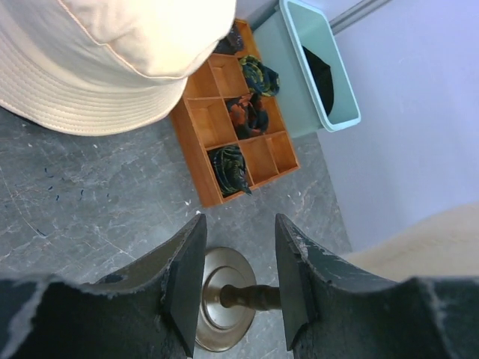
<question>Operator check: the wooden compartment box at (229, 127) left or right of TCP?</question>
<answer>left</answer>
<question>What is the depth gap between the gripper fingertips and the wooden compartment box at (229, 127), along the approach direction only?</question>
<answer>12.7 inches</answer>
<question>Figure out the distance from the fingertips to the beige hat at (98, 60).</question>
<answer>6.4 inches</answer>
